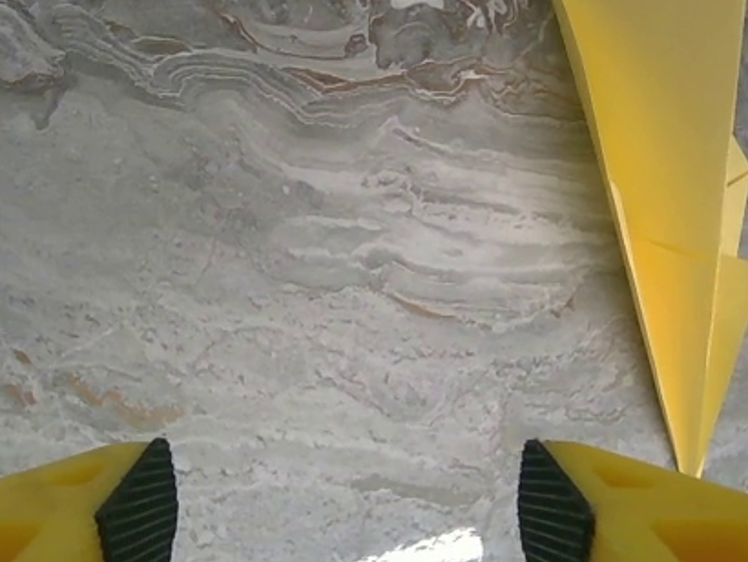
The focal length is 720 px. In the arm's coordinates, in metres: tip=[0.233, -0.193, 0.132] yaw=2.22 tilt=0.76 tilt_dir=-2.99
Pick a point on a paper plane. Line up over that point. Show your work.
Paper plane: pixel (666, 176)
Where the gripper would land: (171, 413)
Gap right in the image ≈ 0.167 m
Gap up in the image ≈ 0.079 m
Image right, in the arm's axes = (cos(yaw), sin(yaw)) = (cos(2.22), sin(2.22)) = (-0.605, 0.797)
Image up, in the arm's axes = (-sin(yaw), cos(yaw)) = (-0.797, -0.605)
Move = gap right × image right + gap up × image up = 0.167 × (-0.605, 0.797) + 0.079 × (-0.797, -0.605) = (-0.164, 0.085) m
Target = tip + move = (0.233, -0.193) + (-0.164, 0.085) = (0.069, -0.108) m
Distance to move = √((-0.164)² + 0.085²) = 0.185 m
Lined up before moving (within 0.02 m)? 0.185 ≥ 0.02, so no
